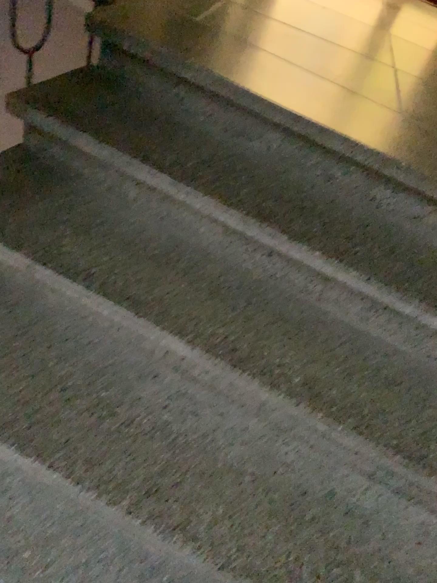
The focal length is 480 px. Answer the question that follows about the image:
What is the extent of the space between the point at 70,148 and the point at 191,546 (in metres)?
0.98

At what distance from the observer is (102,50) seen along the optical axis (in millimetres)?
1420

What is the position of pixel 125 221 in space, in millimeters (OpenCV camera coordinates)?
(-242, -168, 1267)

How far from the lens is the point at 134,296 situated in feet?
3.60

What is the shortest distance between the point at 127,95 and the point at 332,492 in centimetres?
119

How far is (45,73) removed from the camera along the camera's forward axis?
7.35ft

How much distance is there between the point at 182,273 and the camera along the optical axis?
1.20 m

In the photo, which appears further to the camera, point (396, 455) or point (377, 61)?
point (377, 61)

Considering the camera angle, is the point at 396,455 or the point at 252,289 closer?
the point at 396,455

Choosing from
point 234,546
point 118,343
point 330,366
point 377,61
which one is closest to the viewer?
point 234,546

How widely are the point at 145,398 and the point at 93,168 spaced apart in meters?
0.61

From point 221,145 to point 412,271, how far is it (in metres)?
0.63

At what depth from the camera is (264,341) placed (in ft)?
3.64

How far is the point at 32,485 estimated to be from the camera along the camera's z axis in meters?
1.05

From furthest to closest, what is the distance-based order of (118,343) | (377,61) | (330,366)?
(377,61) > (118,343) > (330,366)

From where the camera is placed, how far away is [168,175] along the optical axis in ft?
3.94

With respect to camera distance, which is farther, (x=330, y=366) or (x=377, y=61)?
(x=377, y=61)

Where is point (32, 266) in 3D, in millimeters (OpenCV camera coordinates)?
(-427, -43, 1114)

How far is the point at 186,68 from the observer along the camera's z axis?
134cm

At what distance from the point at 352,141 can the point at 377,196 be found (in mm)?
169

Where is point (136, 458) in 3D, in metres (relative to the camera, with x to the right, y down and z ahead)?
(-0.17, 0.35, 0.99)

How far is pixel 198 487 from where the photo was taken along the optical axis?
99cm

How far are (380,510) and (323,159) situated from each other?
0.89 m
